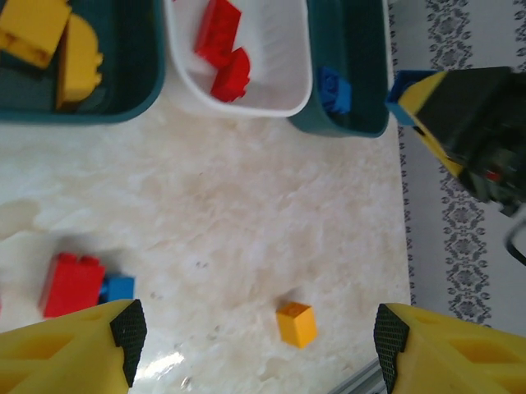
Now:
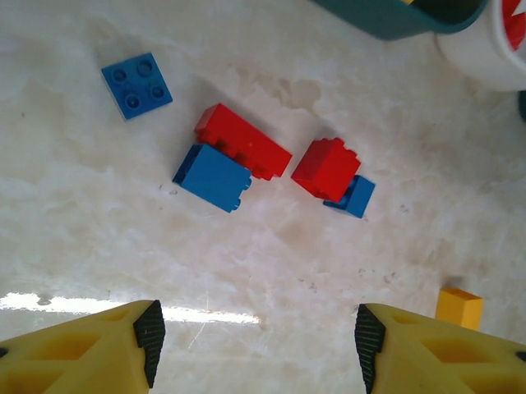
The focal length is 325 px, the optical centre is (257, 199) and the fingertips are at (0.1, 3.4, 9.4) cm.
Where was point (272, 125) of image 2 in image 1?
out of view
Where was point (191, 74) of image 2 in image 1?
out of view
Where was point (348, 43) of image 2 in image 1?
[52, 140]
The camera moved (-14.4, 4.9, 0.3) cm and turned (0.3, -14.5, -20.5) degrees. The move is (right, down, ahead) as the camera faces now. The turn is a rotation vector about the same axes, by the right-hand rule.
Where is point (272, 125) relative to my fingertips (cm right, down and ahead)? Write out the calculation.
In image 1: out of view, so can't triangulate
Depth ~ 25.5 cm
Right of the camera = (x - centre x) * depth / focal length = (272 - 257) * 25.5 / 325 = 1.2 cm
Down from the camera = (y - centre y) * depth / focal length = (125 - 199) * 25.5 / 325 = -5.8 cm
From the fingertips = (right, down, depth) - fingertips = (1.2, -5.8, 25.5) - (0.1, 3.4, 9.4) = (1.1, -9.2, 16.1) cm
If I closed now, would that point be between the fingertips? no
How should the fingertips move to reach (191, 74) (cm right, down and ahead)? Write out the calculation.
In image 1: out of view, so can't triangulate
Depth ~ 22.4 cm
Right of the camera = (x - centre x) * depth / focal length = (191 - 257) * 22.4 / 325 = -4.5 cm
Down from the camera = (y - centre y) * depth / focal length = (74 - 199) * 22.4 / 325 = -8.6 cm
From the fingertips = (right, down, depth) - fingertips = (-4.5, -8.6, 22.4) - (0.1, 3.4, 9.4) = (-4.6, -12.0, 13.0) cm
If I closed now, would that point be between the fingertips? no
